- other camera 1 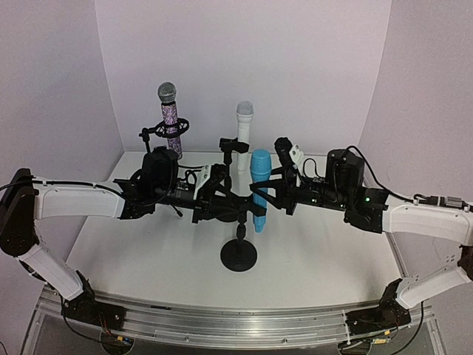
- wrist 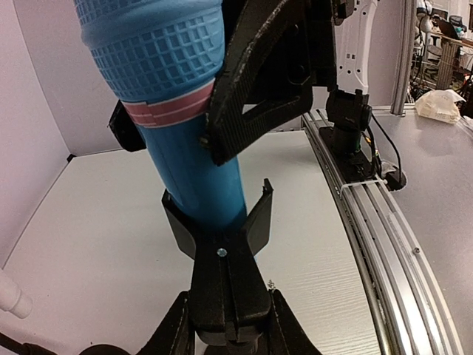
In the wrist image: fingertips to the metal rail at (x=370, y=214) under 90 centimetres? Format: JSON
{"answer": true}

